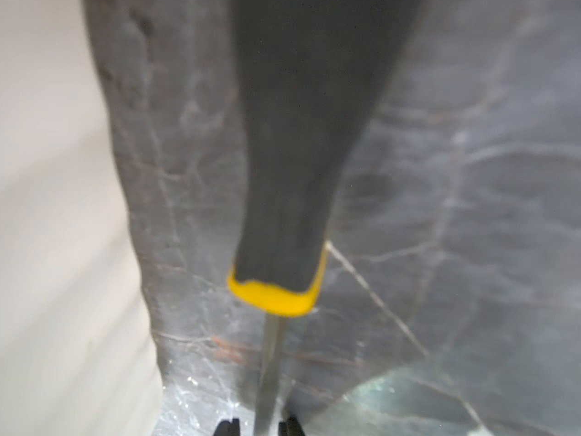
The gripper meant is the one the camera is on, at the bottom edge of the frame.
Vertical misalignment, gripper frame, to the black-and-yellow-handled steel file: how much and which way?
up 9.3 centimetres
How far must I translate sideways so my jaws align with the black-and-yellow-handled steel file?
right 0.6 centimetres
